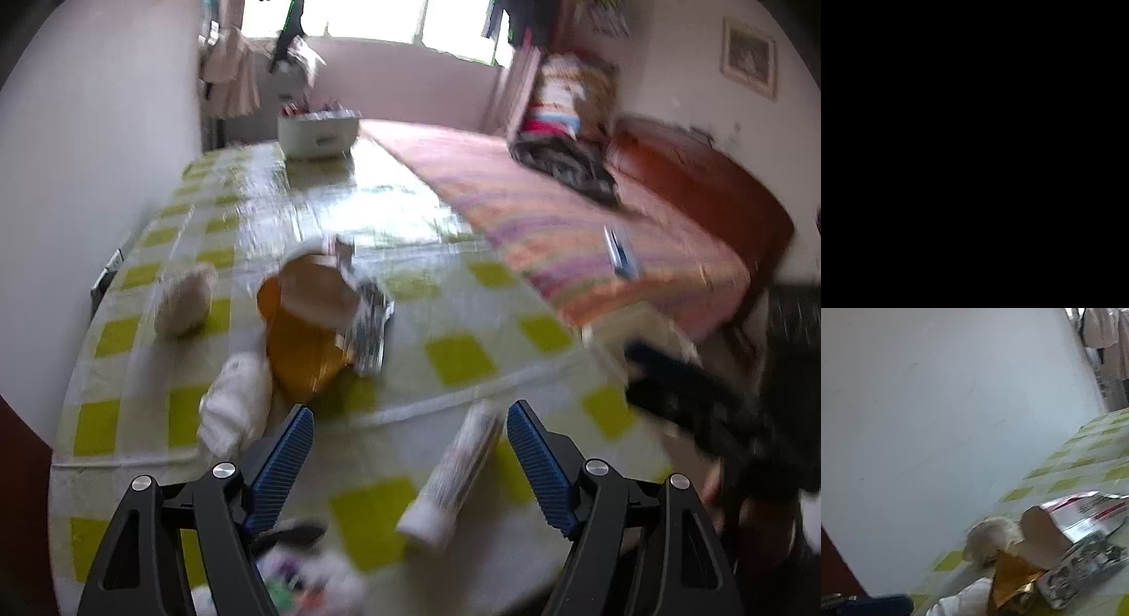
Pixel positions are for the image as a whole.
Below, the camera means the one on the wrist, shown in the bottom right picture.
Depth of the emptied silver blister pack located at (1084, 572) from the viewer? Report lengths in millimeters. 288 mm
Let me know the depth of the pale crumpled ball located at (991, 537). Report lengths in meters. 0.425 m
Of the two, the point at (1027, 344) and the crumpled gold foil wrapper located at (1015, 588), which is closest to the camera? the crumpled gold foil wrapper located at (1015, 588)
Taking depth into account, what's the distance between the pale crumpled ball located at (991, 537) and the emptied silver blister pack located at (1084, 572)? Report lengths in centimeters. 16.0 cm
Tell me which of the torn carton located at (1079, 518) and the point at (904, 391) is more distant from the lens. the point at (904, 391)
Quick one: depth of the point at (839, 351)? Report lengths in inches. 29.4 in
